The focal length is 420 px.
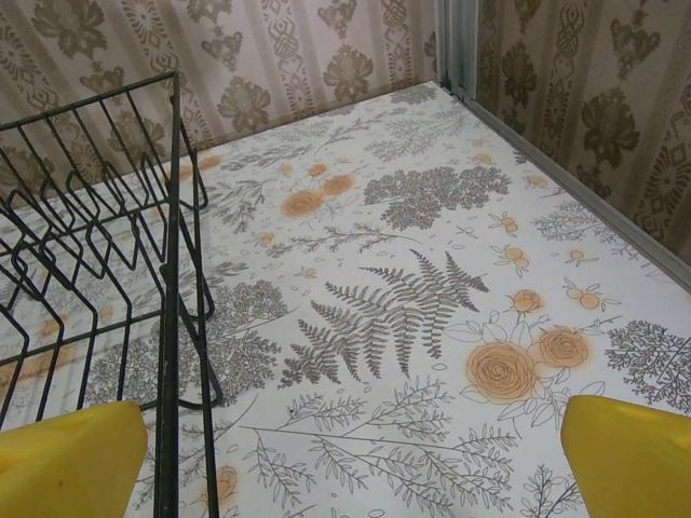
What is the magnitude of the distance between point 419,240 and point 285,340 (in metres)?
0.133

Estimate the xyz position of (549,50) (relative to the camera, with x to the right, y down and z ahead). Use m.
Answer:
(0.197, -0.205, 0.410)

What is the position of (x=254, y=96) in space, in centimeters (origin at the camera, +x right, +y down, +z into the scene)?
(-12.1, -20.8, 53.8)

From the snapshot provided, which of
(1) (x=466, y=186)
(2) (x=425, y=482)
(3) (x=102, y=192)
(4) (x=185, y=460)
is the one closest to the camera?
(2) (x=425, y=482)

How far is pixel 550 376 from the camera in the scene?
24.5 cm

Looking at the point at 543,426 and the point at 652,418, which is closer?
the point at 652,418

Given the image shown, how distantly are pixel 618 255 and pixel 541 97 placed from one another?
0.224 m

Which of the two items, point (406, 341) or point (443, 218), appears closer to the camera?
point (406, 341)

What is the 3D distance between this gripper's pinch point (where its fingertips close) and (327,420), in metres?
0.169

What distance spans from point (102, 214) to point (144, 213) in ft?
0.179

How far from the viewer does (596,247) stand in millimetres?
305

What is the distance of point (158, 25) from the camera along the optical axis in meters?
0.460

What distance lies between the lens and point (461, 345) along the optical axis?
0.884 feet

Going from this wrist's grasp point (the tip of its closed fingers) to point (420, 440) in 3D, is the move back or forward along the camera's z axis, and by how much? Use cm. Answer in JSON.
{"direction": "forward", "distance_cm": 13.9}

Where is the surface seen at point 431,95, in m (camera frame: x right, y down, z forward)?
(0.102, -0.201, 0.518)

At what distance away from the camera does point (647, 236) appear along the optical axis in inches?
13.98

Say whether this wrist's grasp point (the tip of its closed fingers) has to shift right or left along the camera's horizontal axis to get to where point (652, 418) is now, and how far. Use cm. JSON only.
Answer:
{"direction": "right", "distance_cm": 5.5}

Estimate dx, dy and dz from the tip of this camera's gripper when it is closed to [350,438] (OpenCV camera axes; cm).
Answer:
(0.0, 6.7, 14.7)

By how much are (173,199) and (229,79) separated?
0.344 metres

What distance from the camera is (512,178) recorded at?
14.84 inches

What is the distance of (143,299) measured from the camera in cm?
35.3

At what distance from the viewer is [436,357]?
26.7 cm

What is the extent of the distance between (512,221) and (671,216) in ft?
0.414

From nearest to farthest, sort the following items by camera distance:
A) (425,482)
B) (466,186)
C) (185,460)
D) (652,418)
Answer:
1. (652,418)
2. (425,482)
3. (185,460)
4. (466,186)

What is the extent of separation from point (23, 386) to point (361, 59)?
19.61 inches

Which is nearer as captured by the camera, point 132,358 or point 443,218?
point 132,358

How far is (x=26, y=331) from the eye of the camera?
0.350 meters
